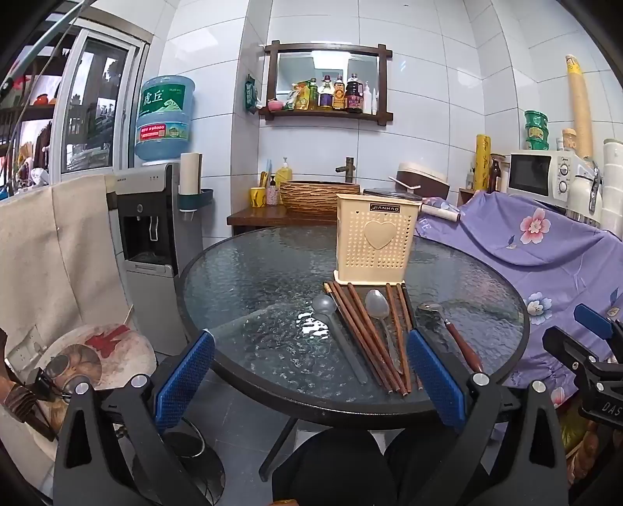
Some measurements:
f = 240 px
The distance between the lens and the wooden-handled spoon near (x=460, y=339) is 10.1 in.
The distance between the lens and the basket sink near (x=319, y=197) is 38.5 in.
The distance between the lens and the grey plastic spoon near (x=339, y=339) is 11.3 in.
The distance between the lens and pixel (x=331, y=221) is 38.1 in.
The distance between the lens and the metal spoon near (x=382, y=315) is 12.9 in.
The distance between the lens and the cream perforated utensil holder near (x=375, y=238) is 15.6 in.
